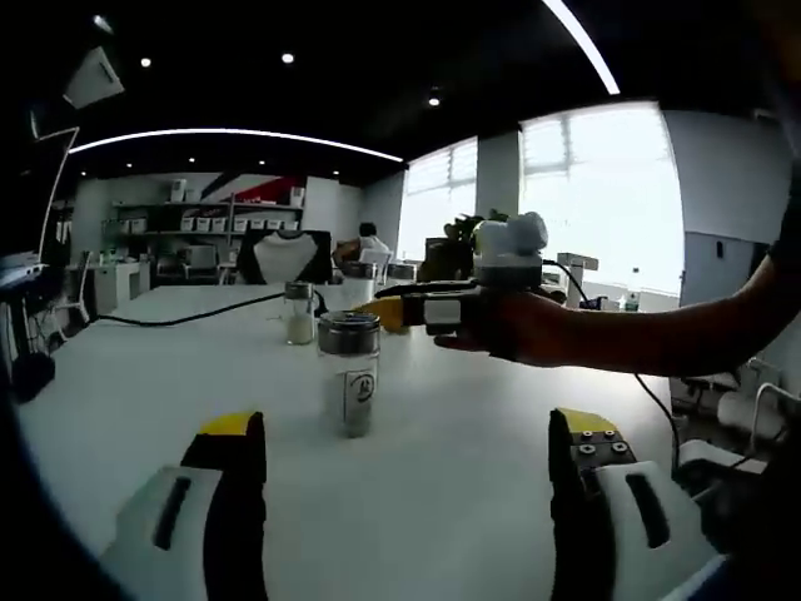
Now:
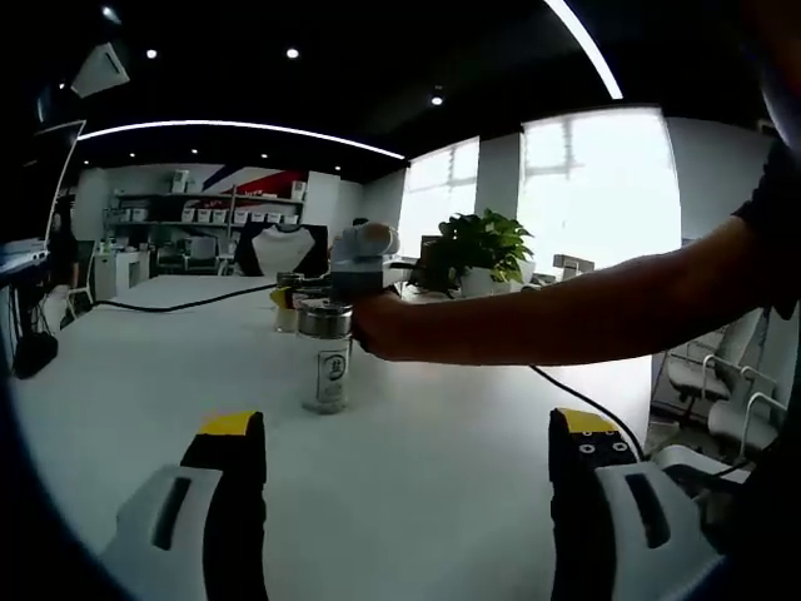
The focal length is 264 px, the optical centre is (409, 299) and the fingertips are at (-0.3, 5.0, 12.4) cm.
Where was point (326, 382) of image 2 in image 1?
[353, 404]
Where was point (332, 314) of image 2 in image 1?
[358, 330]
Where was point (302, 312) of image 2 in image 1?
[323, 328]
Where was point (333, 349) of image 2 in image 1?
[361, 369]
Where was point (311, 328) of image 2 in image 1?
[333, 346]
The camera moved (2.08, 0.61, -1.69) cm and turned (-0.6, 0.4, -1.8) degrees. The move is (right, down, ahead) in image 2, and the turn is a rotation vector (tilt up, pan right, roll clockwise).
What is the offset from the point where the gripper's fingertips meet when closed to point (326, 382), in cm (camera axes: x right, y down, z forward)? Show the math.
Same point in image 1: (353, 404)
Lens distortion: too large to triangulate
Estimated depth ≈ 18.4 cm
Right of the camera ≈ -6.2 cm
Down from the camera ≈ 6.2 cm
From the fingertips = (right, down, depth) - fingertips = (-6.2, 6.2, 18.4) - (-0.3, 5.0, 12.4) = (-5.9, 1.2, 6.0) cm
Would closing now pinch that exact spot? no
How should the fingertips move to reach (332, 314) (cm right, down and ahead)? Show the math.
Same point in image 1: (358, 330)
Lens distortion: too large to triangulate
Estimated depth ≈ 18.2 cm
Right of the camera ≈ -5.5 cm
Down from the camera ≈ 1.1 cm
From the fingertips = (right, down, depth) - fingertips = (-5.5, 1.1, 18.2) - (-0.3, 5.0, 12.4) = (-5.2, -3.9, 5.8) cm
Would closing now pinch that exact spot? no
